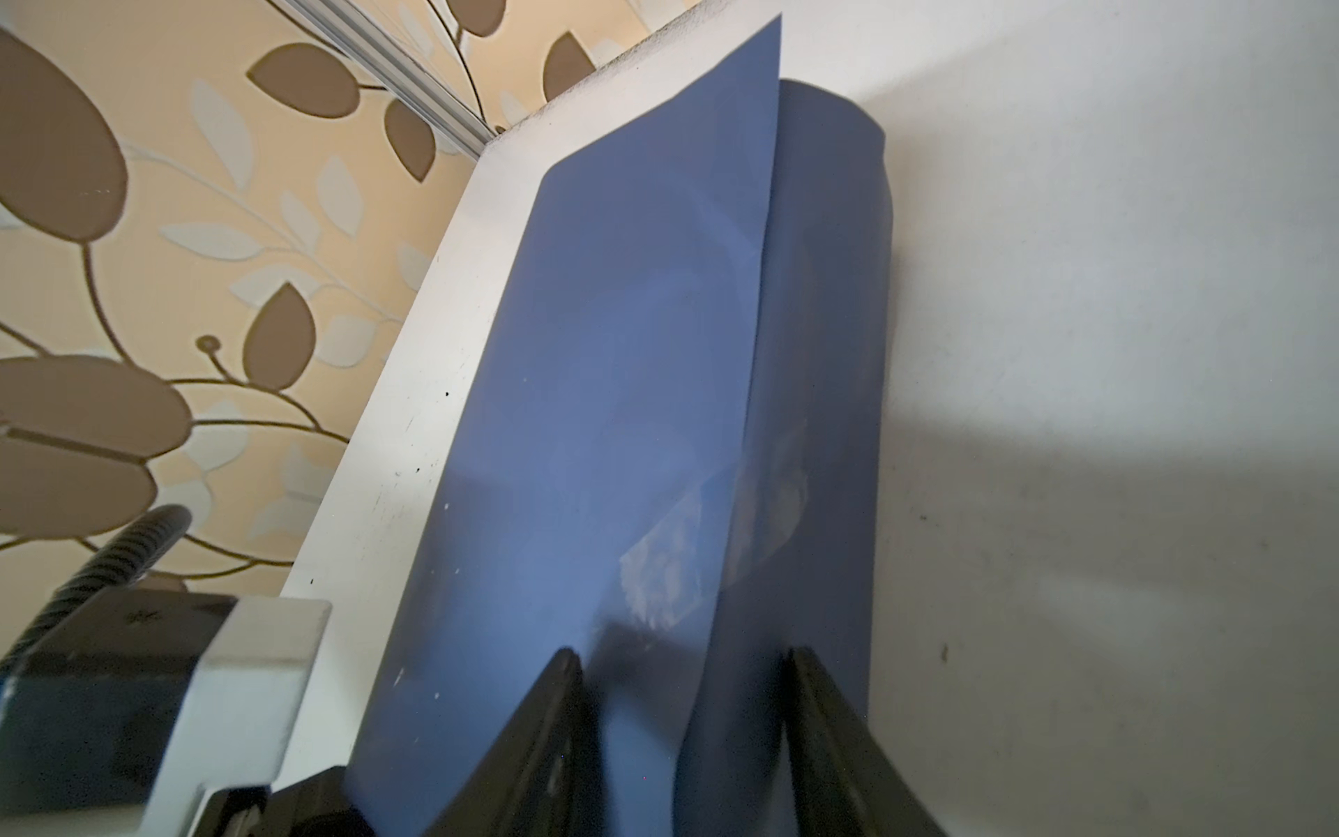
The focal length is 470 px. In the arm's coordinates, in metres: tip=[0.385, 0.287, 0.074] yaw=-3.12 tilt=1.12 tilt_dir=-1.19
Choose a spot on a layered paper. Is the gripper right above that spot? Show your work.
Layered paper: at (616, 363)
Going straight down, the gripper lands at: (680, 674)
Offset right in the image: about -0.014 m
Offset up in the image: about 0.072 m
Image right, in the arm's axes = (cos(yaw), sin(yaw)) = (cos(-3.12), sin(-3.12)) = (-1.000, -0.022)
Image up, in the arm's axes = (-sin(yaw), cos(yaw)) = (0.022, -1.000)
Move = offset right * image right + offset up * image up = -0.014 * (-1.000, -0.022) + 0.072 * (0.022, -1.000) = (0.016, -0.072) m
Goal = tip + move = (0.385, 0.287) + (0.016, -0.072) = (0.401, 0.215) m
Length of the move = sqrt(0.016^2 + (-0.072)^2) = 0.074 m
Lined up (within 0.02 m)? 0.074 >= 0.02, so no
